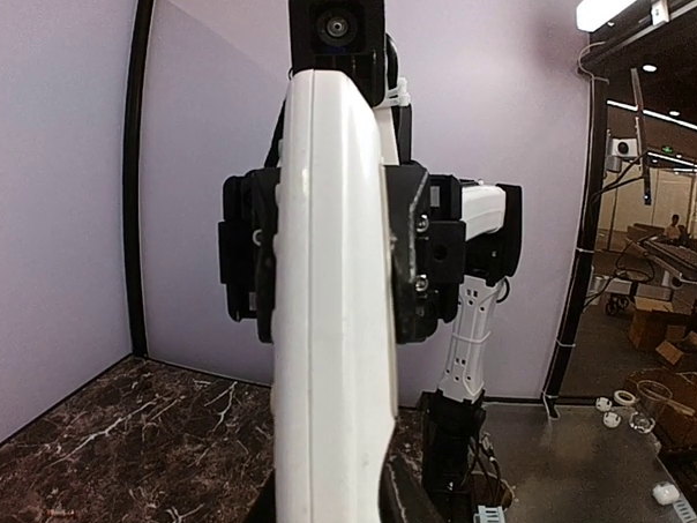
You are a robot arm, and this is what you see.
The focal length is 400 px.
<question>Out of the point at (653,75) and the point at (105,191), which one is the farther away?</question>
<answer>the point at (105,191)</answer>
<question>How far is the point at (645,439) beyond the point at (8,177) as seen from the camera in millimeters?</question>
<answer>roughly 122 mm</answer>
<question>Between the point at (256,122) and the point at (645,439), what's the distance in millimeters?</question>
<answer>roughly 1079 mm</answer>
